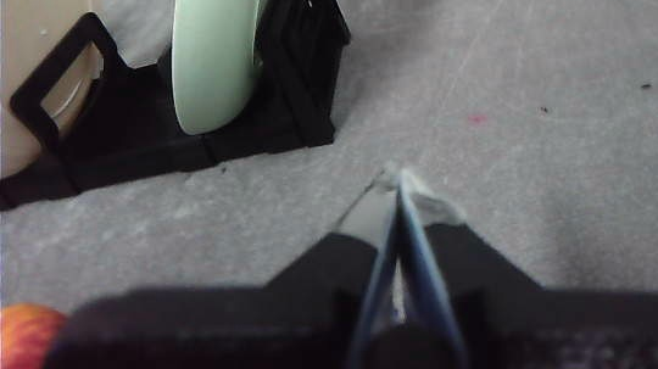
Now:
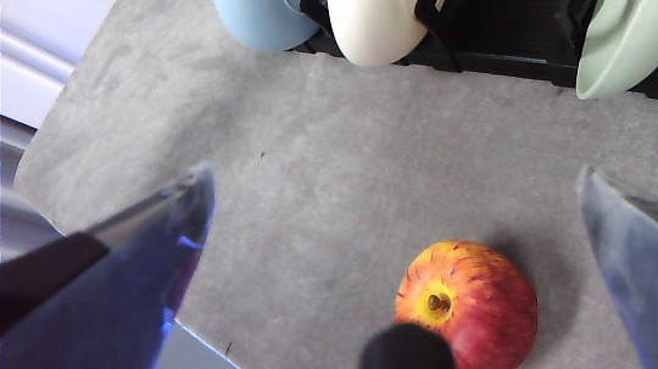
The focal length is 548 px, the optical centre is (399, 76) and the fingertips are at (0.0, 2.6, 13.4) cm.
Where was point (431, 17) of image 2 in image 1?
[37, 120]
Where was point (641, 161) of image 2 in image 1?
[265, 205]
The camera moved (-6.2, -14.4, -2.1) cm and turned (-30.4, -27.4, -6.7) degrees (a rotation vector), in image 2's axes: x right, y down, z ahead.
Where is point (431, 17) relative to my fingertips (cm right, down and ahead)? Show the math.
Match in image 1: (37, 120)
Lens distortion: small
With the camera's turn undone = (37, 120) rotated by (30.4, 27.4, 6.7) degrees = (340, -202)
Shift in y = -202 - 17 = -219 px
Pixels from centre = -202 - 76 = -278 px
Depth = (focal length * move down - pixels from centre * move ahead) / shift = (548 * (-14.4) - (-278) * (-2.1)) / (-219) = (-7891.2 - 583.8) / (-219) = -8475 / (-219) = 38.7 cm
Right of the camera = (x - centre x) * depth / focal length = (431 - 399) * 38.7 / 548 = 2.3 cm
Down from the camera = (y - centre y) * depth / focal length = (17 - 76) * 38.7 / 548 = -4.2 cm
From the fingertips = (right, down, depth) - fingertips = (2.3, -4.2, 38.7) - (0.0, 2.6, 13.4) = (2.3, -6.8, 25.3) cm
Between the fingers? no
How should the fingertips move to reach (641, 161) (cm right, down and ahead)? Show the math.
Match in image 1: (265, 205)
Lens distortion: small
With the camera's turn undone = (265, 205) rotated by (30.4, 27.4, 6.7) degrees = (542, -99)
Shift in y = -99 - 161 = -260 px
Pixels from centre = -99 - 76 = -175 px
Depth = (focal length * move down - pixels from centre * move ahead) / shift = (548 * (-14.4) - (-175) * (-2.1)) / (-260) = (-7891.2 - 367.5) / (-260) = -8258.7 / (-260) = 31.8 cm
Right of the camera = (x - centre x) * depth / focal length = (641 - 399) * 31.8 / 548 = 14.0 cm
Down from the camera = (y - centre y) * depth / focal length = (161 - 76) * 31.8 / 548 = 4.9 cm
From the fingertips = (right, down, depth) - fingertips = (14.0, 4.9, 31.8) - (0.0, 2.6, 13.4) = (14.0, 2.3, 18.4) cm
Between the fingers? no
